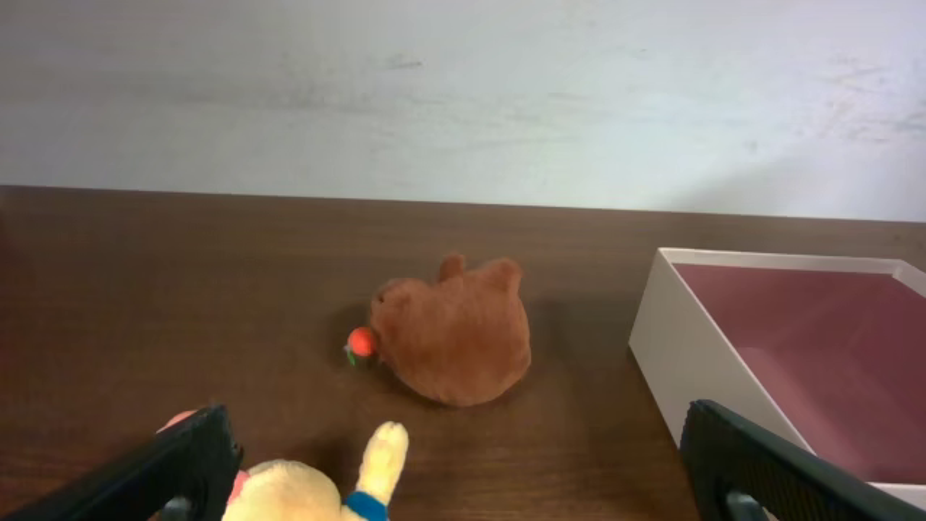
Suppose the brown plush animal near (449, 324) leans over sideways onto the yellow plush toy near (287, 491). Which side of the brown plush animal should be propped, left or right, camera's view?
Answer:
Left
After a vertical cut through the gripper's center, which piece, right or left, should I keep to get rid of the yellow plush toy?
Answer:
Right
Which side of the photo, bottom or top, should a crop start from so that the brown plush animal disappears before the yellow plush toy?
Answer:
Top
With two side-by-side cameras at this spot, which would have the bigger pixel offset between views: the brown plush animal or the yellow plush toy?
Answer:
The yellow plush toy
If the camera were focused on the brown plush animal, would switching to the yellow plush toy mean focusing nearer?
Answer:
Yes
